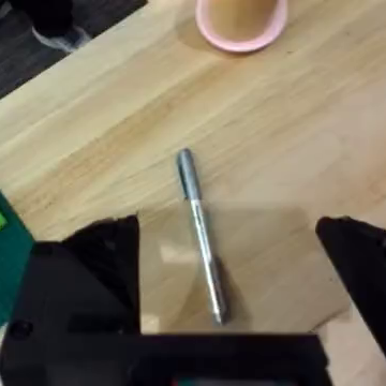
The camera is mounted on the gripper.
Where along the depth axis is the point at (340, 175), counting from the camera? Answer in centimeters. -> 33.9 cm
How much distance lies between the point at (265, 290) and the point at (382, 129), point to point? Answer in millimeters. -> 166 mm
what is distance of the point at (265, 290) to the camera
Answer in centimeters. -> 31.5 cm
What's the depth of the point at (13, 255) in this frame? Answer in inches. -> 12.3 in
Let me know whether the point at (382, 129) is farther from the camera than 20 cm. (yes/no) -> Yes
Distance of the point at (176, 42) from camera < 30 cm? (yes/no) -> No
